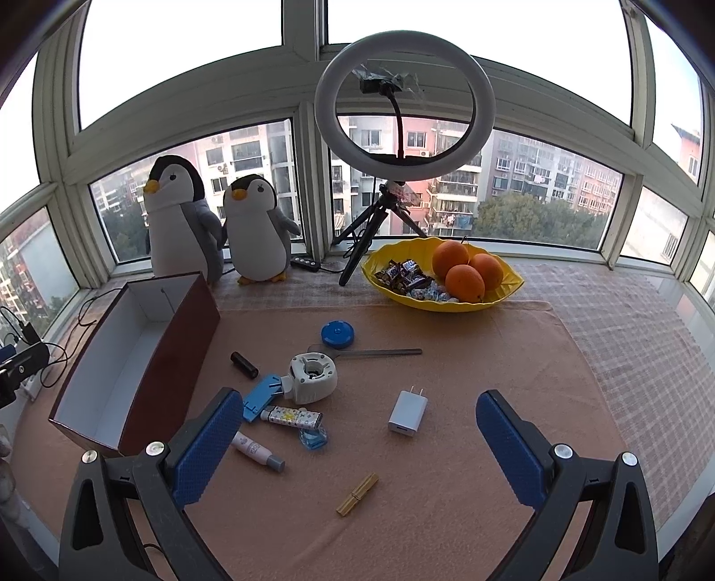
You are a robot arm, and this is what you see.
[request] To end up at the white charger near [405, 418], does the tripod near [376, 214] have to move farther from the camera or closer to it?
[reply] closer
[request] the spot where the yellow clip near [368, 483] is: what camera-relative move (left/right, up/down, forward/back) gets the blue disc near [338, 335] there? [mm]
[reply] right 40mm / down 145mm / back 160mm
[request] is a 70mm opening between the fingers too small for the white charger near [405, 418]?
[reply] no
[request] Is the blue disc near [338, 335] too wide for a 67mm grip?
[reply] no
